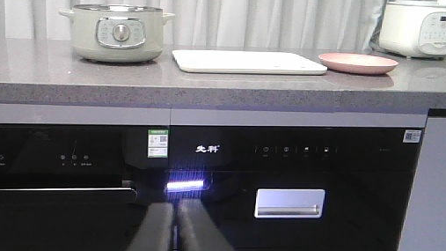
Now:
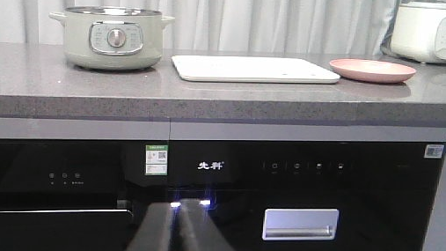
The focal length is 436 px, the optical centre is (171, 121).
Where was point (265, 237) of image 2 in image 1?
[257, 215]
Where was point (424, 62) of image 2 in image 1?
[409, 57]
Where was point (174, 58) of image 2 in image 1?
[174, 52]
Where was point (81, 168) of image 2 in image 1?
[89, 151]
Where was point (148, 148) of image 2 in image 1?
[150, 132]
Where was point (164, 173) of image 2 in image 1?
[165, 155]
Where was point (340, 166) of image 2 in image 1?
[326, 150]
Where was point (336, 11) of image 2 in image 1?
[327, 8]
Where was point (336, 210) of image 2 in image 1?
[322, 191]
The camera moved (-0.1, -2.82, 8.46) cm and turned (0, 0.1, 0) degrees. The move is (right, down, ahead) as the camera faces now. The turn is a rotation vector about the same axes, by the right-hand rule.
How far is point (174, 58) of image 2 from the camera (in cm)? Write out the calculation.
Match in image 1: (174, 52)
Lens distortion: small
Without the rotation = (174, 52) rotated by (0, -0.1, 0) degrees = (173, 52)
Disparity in y = 52 - 58 = -6 px, too small to triangulate
Estimated depth ~ 117.2 cm
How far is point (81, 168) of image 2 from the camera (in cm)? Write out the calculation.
Match in image 1: (89, 151)
Lens distortion: small
Without the rotation = (89, 151) rotated by (0, -0.1, 0) degrees = (88, 151)
Disparity in y = 151 - 168 = -17 px
Pixels from centre = 151 - 121 = 30 px
Depth = (focal length * move down - pixels from centre * move ahead) / disparity = (436 * (-2.82) - 30 * 8.46) / (-17) = (-1229.52 - 253.8) / (-17) = -1483.32 / (-17) = 87.3 cm
